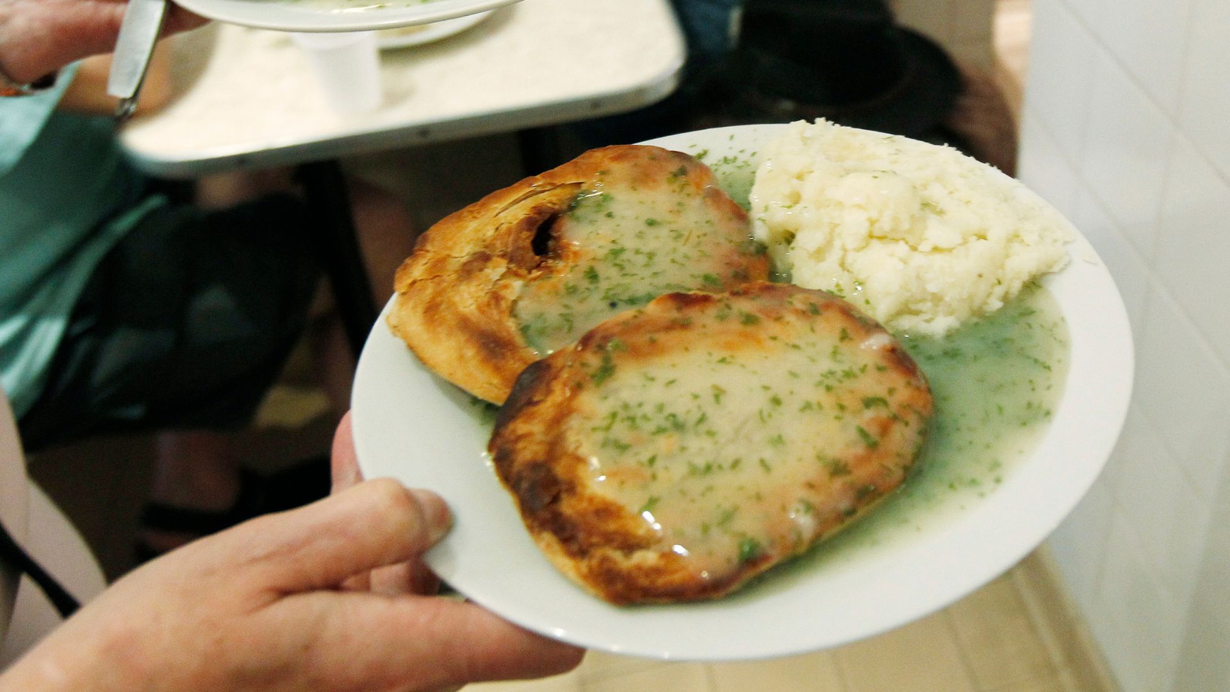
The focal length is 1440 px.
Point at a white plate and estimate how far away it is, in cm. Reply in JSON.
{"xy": [808, 600], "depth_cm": 45.7}
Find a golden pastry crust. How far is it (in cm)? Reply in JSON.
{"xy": [707, 439], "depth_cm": 48.8}
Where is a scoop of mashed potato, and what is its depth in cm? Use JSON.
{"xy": [901, 224], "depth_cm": 56.5}
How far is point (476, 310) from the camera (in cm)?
54.9
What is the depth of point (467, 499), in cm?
50.0
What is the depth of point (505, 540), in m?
0.486
